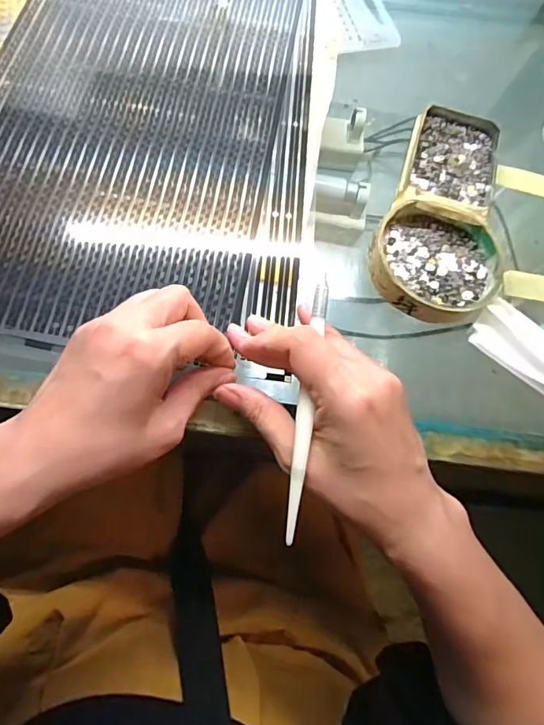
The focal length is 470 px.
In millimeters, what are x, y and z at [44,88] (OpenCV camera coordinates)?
(-180, -218, 322)

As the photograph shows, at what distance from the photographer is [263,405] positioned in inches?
10.72

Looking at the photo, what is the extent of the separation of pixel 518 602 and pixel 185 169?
0.326 meters

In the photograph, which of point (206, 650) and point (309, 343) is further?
point (206, 650)

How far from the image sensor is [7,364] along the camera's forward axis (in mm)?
279

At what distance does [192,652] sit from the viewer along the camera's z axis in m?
0.383

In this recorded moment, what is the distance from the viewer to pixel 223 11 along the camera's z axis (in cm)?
36.6

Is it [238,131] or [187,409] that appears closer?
[187,409]

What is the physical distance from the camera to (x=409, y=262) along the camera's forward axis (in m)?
0.326

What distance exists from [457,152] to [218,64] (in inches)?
7.93

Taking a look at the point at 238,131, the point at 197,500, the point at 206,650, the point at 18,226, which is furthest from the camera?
the point at 197,500

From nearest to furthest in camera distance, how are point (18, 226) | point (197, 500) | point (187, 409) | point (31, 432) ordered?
point (31, 432) < point (187, 409) < point (18, 226) < point (197, 500)

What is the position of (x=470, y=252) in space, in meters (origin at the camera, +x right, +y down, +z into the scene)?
(0.134, -0.080, 0.333)

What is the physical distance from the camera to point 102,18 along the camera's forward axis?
347 millimetres

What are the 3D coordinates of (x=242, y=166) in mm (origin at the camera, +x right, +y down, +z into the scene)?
(-23, -147, 327)

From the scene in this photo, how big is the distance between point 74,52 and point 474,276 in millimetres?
354

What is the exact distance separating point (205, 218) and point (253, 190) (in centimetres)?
4.2

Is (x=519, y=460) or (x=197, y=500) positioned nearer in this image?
(x=519, y=460)

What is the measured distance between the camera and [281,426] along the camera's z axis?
0.268 meters

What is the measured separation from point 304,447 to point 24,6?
43.0 centimetres

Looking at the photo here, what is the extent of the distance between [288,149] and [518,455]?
0.253 m

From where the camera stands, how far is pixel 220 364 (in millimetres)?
270

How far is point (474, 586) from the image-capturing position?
27.1cm
